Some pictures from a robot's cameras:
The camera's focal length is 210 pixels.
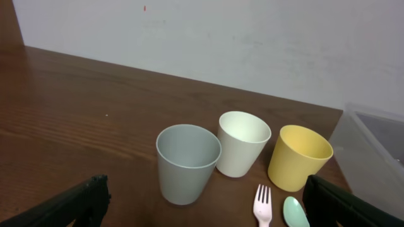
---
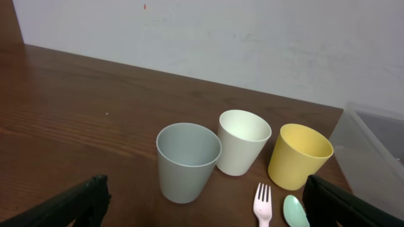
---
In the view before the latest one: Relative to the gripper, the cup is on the right.
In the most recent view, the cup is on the right.
